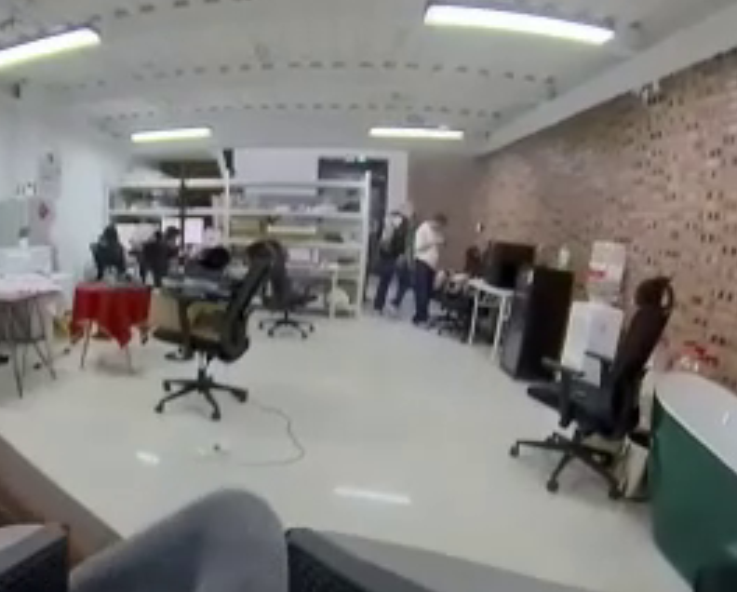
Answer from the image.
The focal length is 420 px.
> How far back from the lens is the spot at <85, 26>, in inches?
about 76.8 in
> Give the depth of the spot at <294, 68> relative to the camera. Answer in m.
about 4.128 m
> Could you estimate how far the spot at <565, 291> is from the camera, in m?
about 4.070 m
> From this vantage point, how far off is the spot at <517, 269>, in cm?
about 478.2 cm
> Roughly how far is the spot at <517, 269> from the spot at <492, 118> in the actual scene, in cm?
about 226.5 cm
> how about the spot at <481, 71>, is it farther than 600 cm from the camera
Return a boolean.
false
